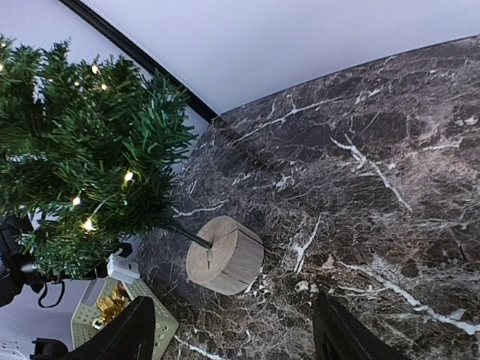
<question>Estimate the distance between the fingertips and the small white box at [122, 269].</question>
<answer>13.3 centimeters</answer>
